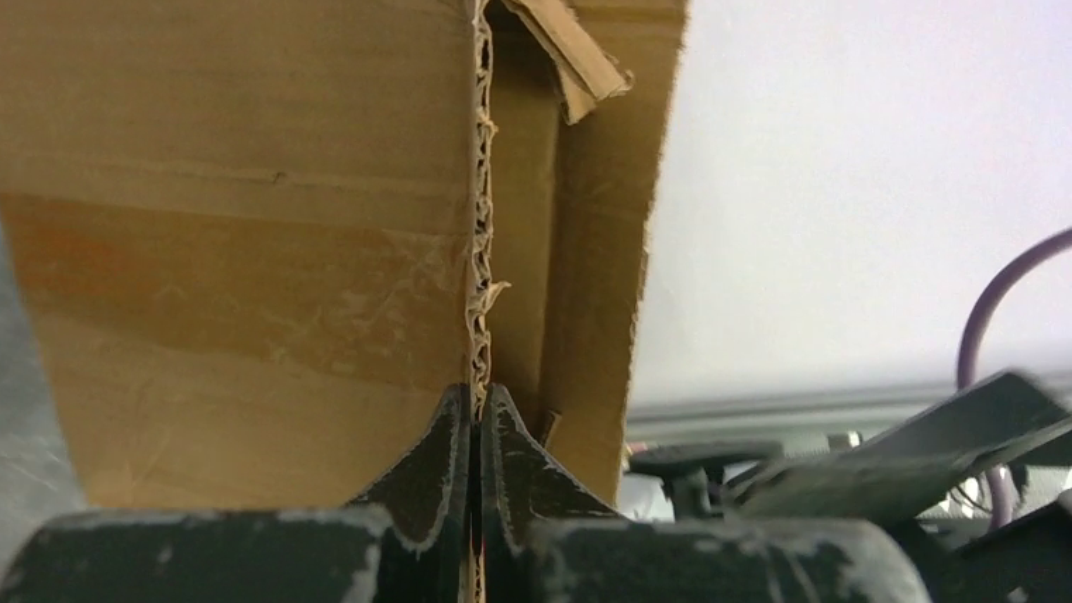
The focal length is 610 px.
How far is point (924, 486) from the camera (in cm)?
17.3
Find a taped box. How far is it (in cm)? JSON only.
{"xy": [261, 138], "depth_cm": 15.0}
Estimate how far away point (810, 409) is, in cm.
65.4
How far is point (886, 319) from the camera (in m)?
0.566
